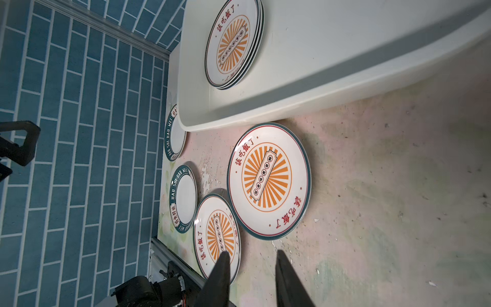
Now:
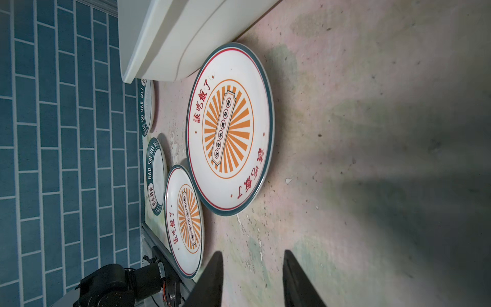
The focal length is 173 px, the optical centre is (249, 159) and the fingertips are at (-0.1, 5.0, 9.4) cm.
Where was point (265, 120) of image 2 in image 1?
[303, 179]
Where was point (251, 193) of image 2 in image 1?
[290, 226]
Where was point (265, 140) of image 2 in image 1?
[302, 192]
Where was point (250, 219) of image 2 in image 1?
[284, 243]
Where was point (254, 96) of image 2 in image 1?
[293, 160]
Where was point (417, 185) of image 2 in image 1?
[393, 233]
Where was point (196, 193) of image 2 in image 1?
[235, 219]
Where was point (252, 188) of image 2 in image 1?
[291, 223]
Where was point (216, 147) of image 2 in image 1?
[256, 187]
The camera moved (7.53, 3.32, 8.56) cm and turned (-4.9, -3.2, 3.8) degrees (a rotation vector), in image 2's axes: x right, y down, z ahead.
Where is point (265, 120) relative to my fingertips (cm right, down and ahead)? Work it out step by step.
Same point in image 1: (303, 179)
Lens distortion: small
Without the rotation = (303, 179) rotated by (4.9, 3.2, -3.8) degrees = (314, 160)
Parallax in x = 314 - 265 = 49 px
Pixels from centre = 314 - 249 = 65 px
Depth = (focal length * move right - pixels from centre * move ahead) / parallax = (173 * 7.53 - 65 * 8.56) / 49 = (1302.69 - 556.4) / 49 = 746.29 / 49 = 15.2 cm
Right of the camera: about 1.4 cm
Down from the camera: about -3.2 cm
From the fingertips = (right, down, depth) - fingertips = (1.4, -3.2, 15.2) - (-0.1, 5.0, 9.4) = (1.5, -8.2, 5.8) cm
Would closing now pinch that exact spot? no
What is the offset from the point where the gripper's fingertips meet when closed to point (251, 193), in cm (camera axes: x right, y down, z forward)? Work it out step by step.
Same point in image 1: (290, 226)
Lens distortion: small
Without the rotation = (290, 226) rotated by (4.9, 3.2, -3.8) degrees = (303, 207)
Parallax in x = 303 - 251 = 52 px
Pixels from centre = 303 - 249 = 54 px
Depth = (focal length * move right - pixels from centre * move ahead) / parallax = (173 * 7.53 - 54 * 8.56) / 52 = (1302.69 - 462.24) / 52 = 840.45 / 52 = 16.2 cm
Right of the camera: about 0.2 cm
Down from the camera: about 2.9 cm
From the fingertips = (right, down, depth) - fingertips = (0.2, 2.9, 16.2) - (-0.1, 5.0, 9.4) = (0.3, -2.1, 6.8) cm
Would closing now pinch that exact spot? no
